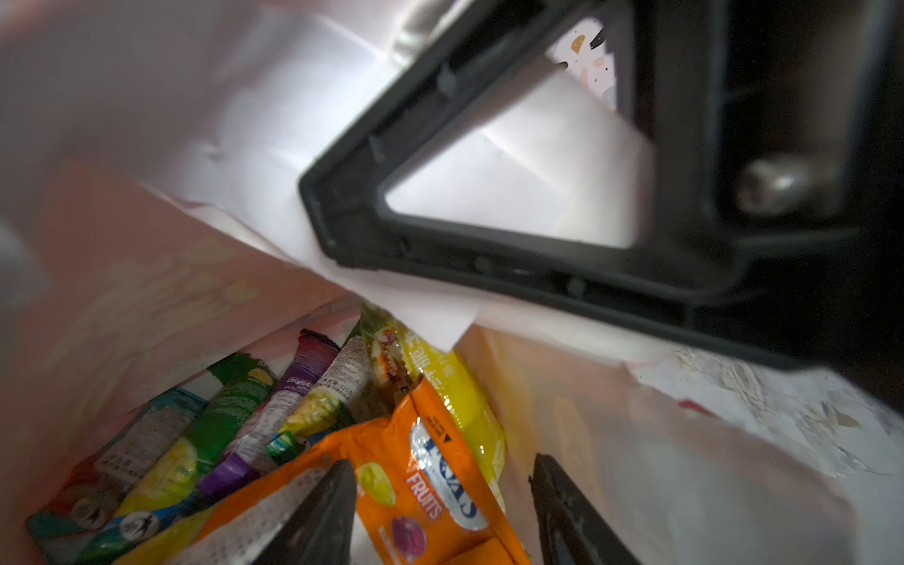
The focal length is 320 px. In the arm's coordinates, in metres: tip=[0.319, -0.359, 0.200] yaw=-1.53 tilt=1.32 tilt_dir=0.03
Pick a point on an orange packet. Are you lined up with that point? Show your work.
Orange packet: pixel (428, 512)
Where the gripper would land if it went straight down: (441, 507)
Offset right in the picture: about -0.004 m
Offset up in the picture: about -0.001 m
Picture right, in the arm's axes = (cos(yaw), sin(yaw)) = (cos(-1.53), sin(-1.53)) = (0.041, -0.999)
Picture up, in the arm's axes = (-sin(yaw), cos(yaw)) = (0.999, 0.041)
Move = offset right * picture right + offset up * picture up = -0.004 * (0.041, -0.999) + (-0.001) * (0.999, 0.041) = (-0.001, 0.004) m
Target = tip + move = (0.319, -0.359) + (-0.001, 0.004) = (0.318, -0.355) m
Length of the move = sqrt((-0.001)^2 + 0.004^2) = 0.004 m
Lined up (within 0.02 m)? 0.004 < 0.02, so yes
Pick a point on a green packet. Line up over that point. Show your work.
Green packet: pixel (158, 499)
Where the gripper would land if it went straight down: (441, 507)
Offset right in the picture: about -0.114 m
Offset up in the picture: about 0.011 m
Picture right, in the arm's axes = (cos(yaw), sin(yaw)) = (cos(-1.53), sin(-1.53)) = (0.041, -0.999)
Picture up, in the arm's axes = (-sin(yaw), cos(yaw)) = (0.999, 0.041)
Move = offset right * picture right + offset up * picture up = -0.114 * (0.041, -0.999) + 0.011 * (0.999, 0.041) = (0.006, 0.114) m
Target = tip + move = (0.319, -0.359) + (0.006, 0.114) = (0.325, -0.245) m
Length of the move = sqrt(0.006^2 + 0.114^2) = 0.114 m
Lined up before the move (within 0.02 m)? 0.114 >= 0.02, so no
